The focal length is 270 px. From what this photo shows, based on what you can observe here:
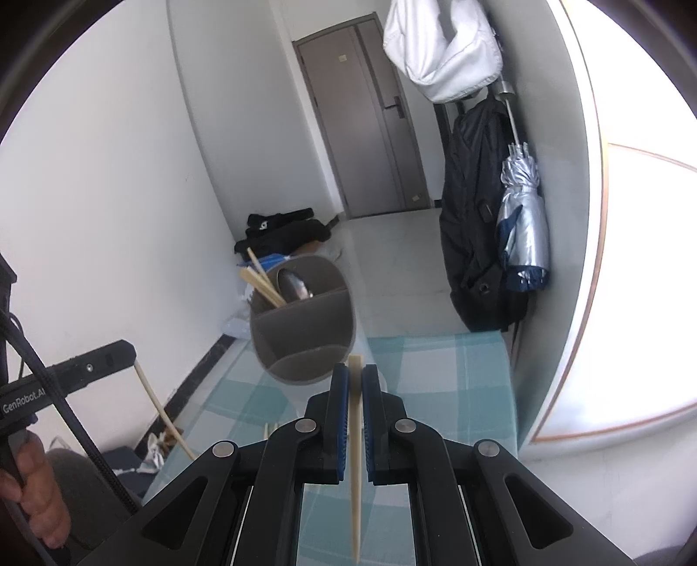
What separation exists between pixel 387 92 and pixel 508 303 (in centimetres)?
224.6

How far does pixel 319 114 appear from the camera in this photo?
2.055m

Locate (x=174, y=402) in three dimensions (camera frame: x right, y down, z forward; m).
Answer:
(-0.796, 0.440, 0.921)

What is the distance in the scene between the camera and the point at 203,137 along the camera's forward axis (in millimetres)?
1076

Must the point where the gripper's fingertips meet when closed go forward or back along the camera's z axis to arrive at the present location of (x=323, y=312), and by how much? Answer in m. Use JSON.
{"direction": "forward", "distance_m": 0.141}

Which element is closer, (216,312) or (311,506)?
(311,506)

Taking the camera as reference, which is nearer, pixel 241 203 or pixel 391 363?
pixel 391 363

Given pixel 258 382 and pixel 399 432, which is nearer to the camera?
pixel 399 432

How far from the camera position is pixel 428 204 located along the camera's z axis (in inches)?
91.95

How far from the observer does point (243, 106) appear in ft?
4.325

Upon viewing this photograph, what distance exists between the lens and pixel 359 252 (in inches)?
72.01

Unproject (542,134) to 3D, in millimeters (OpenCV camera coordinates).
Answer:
(252, -228, 246)

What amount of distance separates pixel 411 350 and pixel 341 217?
8.051 ft

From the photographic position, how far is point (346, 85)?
71.66 inches

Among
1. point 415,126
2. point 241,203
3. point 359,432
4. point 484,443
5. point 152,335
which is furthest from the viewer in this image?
point 415,126

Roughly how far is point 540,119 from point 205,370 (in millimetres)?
1422

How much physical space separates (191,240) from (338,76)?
197.0 centimetres

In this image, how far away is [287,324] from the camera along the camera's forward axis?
0.273 metres

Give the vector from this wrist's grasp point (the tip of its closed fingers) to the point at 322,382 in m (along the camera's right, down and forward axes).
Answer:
(-0.032, 0.034, 0.100)

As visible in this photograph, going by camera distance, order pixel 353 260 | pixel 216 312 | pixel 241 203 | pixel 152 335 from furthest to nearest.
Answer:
pixel 353 260 → pixel 241 203 → pixel 216 312 → pixel 152 335

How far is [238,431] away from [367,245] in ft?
5.646

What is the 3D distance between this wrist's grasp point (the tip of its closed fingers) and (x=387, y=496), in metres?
0.170

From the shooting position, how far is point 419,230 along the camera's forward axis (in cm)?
193.5

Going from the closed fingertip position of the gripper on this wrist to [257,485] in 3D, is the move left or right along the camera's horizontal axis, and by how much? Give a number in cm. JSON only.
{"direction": "left", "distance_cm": 2.6}

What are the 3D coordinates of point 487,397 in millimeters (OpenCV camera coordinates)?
(149, 109, 268)

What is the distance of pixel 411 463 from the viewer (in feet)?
0.216

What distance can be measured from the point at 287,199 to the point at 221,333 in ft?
3.649
